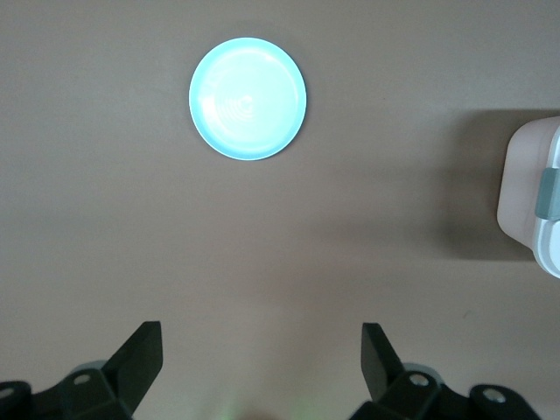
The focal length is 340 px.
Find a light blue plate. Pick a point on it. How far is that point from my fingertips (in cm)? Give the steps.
Where the fingertips would meet: pixel (261, 341), depth ~ 16.4 cm
Light blue plate: pixel (248, 98), depth ~ 54.5 cm
Forward = object depth - fingertip depth = 54.5 - 16.4 = 38.1 cm
Right of the fingertips ~ -4.6 cm
Down from the fingertips ~ -24.8 cm
Total distance = sqrt(forward**2 + right**2 + down**2) = sqrt(38.1**2 + (-4.6)**2 + (-24.8)**2) = 45.7 cm
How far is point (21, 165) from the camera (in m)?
0.58
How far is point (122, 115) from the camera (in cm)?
56.1
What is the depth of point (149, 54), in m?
0.54
